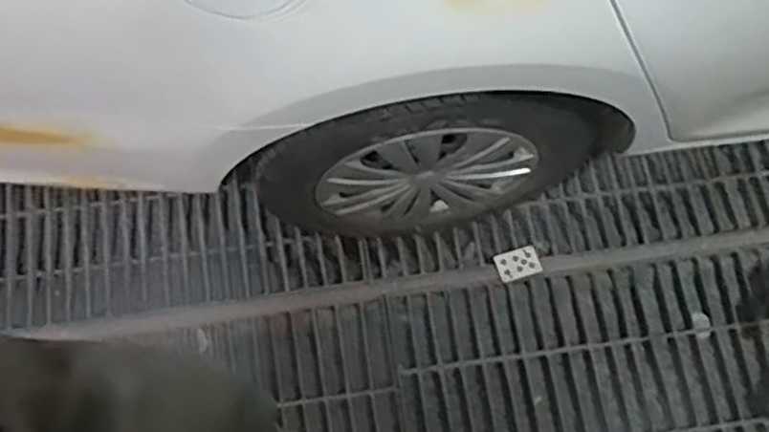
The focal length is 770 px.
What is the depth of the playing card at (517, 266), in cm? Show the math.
Edge pixels: (496, 270), (538, 257)
Actual size ≈ 9.1 cm
Size in pixels = sqrt((538 - 496)^2 + (270 - 257)^2) = 44 px
Distance from the camera = focal length * actual size / size in pixels = 770 * 9.1 / 44 = 159.2 cm
